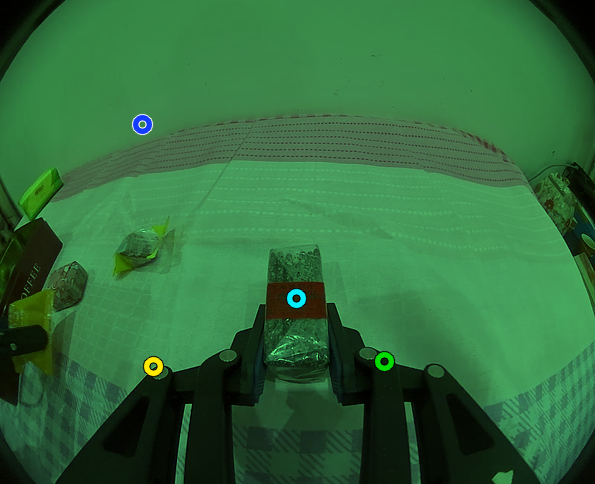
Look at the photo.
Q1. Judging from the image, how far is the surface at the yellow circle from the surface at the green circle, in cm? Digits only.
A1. 12.8

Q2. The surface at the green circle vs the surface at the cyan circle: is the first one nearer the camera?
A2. yes

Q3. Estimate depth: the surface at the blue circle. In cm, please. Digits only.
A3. 32.6

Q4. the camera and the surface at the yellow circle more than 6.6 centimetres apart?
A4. yes

